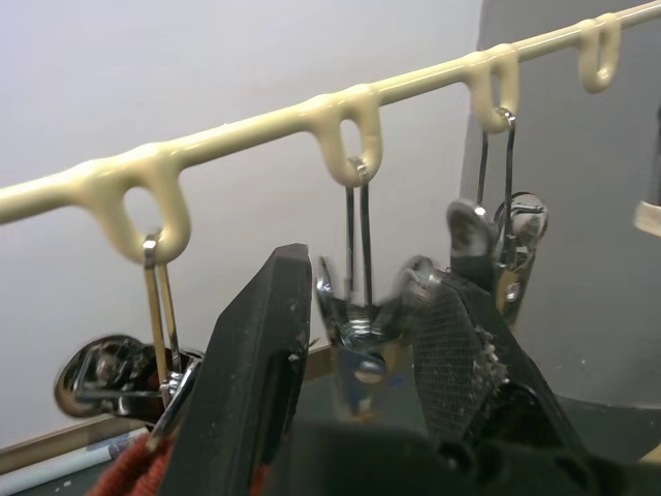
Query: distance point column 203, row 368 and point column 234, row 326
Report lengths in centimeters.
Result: Approx. 1 centimeter.
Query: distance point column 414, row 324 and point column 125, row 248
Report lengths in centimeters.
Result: Approx. 7 centimeters.
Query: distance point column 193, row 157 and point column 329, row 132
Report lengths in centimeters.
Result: Approx. 3 centimeters.
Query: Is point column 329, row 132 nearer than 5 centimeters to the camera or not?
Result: No.
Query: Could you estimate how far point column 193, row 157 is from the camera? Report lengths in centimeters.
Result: Approx. 9 centimeters.
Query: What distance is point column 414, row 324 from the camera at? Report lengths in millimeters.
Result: Approx. 96 millimeters.
